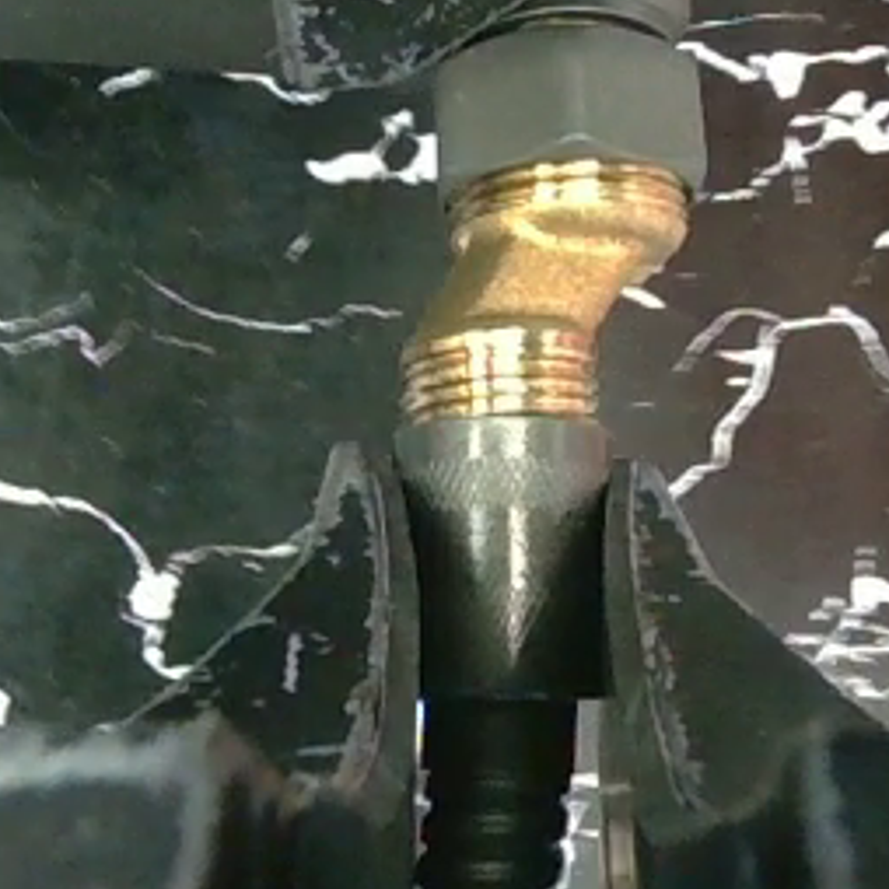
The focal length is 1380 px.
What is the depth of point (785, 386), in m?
0.247
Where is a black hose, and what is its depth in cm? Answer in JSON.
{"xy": [502, 757], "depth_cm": 11.7}
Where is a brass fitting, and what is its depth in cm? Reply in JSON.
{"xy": [547, 236], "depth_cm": 13.3}
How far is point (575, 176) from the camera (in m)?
0.133
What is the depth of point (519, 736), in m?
0.118
